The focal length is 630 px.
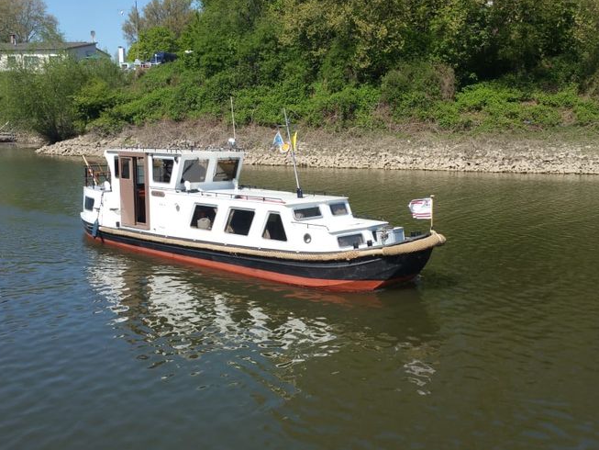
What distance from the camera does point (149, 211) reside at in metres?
24.0

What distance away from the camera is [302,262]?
62.7 feet

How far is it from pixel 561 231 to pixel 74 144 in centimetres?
5983

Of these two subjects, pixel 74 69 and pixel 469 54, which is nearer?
pixel 469 54

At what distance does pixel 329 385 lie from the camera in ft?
43.5

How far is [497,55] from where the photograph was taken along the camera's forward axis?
60.5m

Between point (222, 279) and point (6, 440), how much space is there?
10140mm

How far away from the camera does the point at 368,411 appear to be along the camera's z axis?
1212 cm

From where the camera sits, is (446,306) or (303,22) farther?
(303,22)

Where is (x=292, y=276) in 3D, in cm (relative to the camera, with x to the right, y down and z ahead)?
(-23, 163, 1981)

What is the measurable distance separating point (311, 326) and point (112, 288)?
23.4 feet

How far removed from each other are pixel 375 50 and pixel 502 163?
18503 mm

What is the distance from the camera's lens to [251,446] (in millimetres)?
10996

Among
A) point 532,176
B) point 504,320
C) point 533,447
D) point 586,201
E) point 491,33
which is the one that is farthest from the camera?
point 491,33

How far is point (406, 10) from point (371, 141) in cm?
1272

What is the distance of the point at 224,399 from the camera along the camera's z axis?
41.3 feet

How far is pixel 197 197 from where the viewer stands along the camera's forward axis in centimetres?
2249

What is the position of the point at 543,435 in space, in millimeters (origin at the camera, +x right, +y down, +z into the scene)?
(4360, 3761, 11213)

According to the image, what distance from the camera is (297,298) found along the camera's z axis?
1887 centimetres

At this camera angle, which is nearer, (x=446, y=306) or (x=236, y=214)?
(x=446, y=306)

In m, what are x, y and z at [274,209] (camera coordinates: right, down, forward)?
(-0.79, -0.48, 20.16)

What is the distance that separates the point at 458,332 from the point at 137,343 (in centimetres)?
804

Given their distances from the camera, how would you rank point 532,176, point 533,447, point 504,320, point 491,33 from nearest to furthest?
point 533,447, point 504,320, point 532,176, point 491,33
